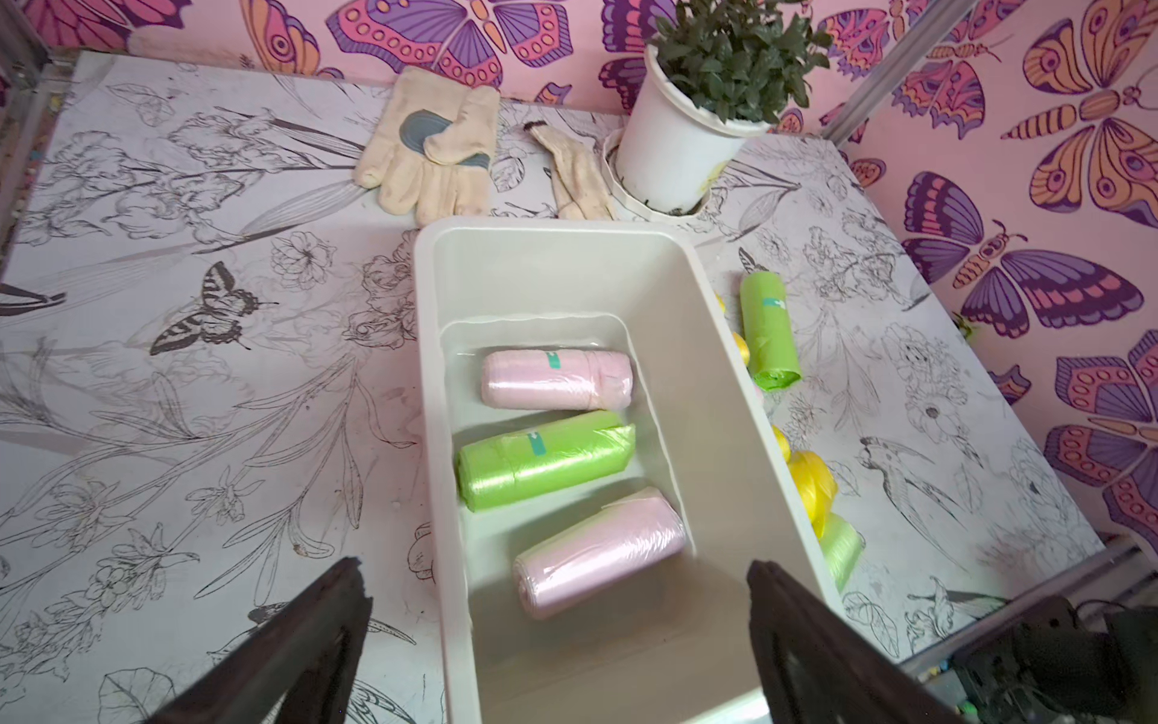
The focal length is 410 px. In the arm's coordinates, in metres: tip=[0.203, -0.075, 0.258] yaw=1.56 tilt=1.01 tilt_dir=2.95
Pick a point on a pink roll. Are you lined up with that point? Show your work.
Pink roll: pixel (633, 534)
Spot straight below the gripper: (469, 596)
Offset right in the image ≈ 0.116 m
Offset up in the image ≈ 0.039 m
Image right, in the arm's axes = (cos(yaw), sin(yaw)) = (cos(1.56), sin(1.56)) = (0.011, 1.000)
Image up, in the arm's axes = (-sin(yaw), cos(yaw)) = (-1.000, 0.011)
Move = offset right · image right + offset up · image up = 0.116 · (0.011, 1.000) + 0.039 · (-1.000, 0.011) = (-0.038, 0.116) m
Target = tip + move = (0.203, -0.075) + (-0.038, 0.116) = (0.165, 0.041) m
Distance to move = √((-0.038)² + 0.116²) = 0.122 m
Lined up (within 0.02 m)? 0.122 ≥ 0.02, so no
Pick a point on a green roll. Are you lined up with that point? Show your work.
Green roll: pixel (516, 466)
Spot straight below the gripper: (469, 596)
Offset right in the image ≈ 0.022 m
Offset up in the image ≈ 0.081 m
Image right, in the arm's axes = (cos(yaw), sin(yaw)) = (cos(1.56), sin(1.56)) = (0.011, 1.000)
Image up, in the arm's axes = (-sin(yaw), cos(yaw)) = (-1.000, 0.011)
Move = offset right · image right + offset up · image up = 0.022 · (0.011, 1.000) + 0.081 · (-1.000, 0.011) = (-0.081, 0.023) m
Target = tip + move = (0.203, -0.075) + (-0.081, 0.023) = (0.122, -0.052) m
Distance to move = √((-0.081)² + 0.023²) = 0.084 m
Lined up (within 0.02 m)? 0.084 ≥ 0.02, so no
